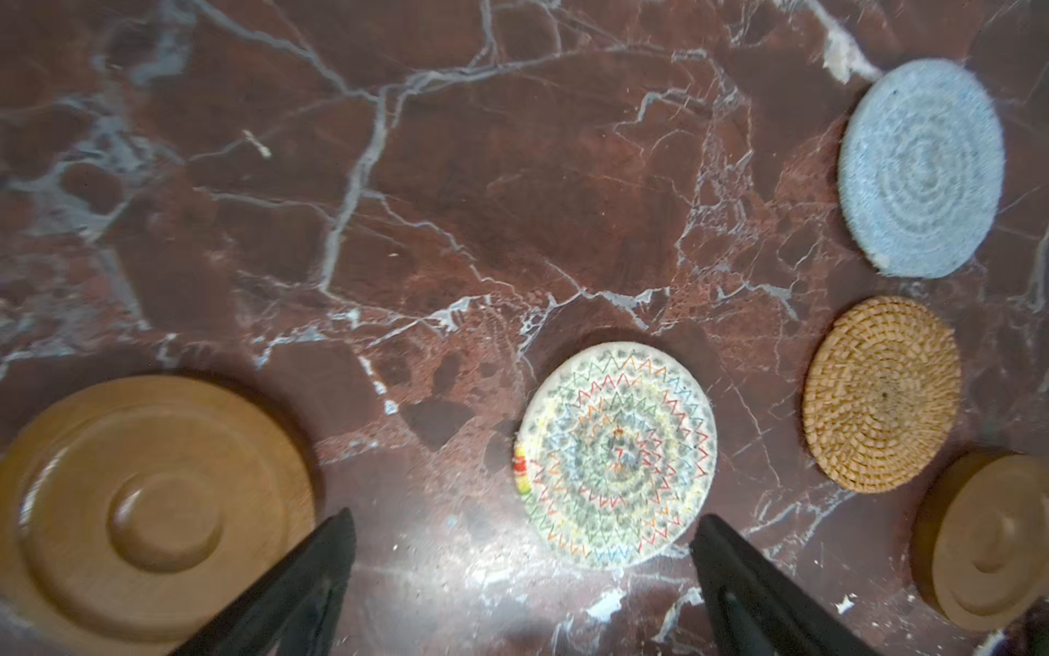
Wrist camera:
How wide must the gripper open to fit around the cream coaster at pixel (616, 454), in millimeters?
Close to 103 millimeters.
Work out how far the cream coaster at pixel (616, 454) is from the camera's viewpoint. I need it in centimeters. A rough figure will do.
The cream coaster at pixel (616, 454) sits about 18 centimeters away.
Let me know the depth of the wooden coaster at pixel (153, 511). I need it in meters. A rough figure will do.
0.15 meters, roughly.
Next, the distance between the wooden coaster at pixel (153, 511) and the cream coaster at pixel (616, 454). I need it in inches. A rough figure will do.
The distance is about 8 inches.
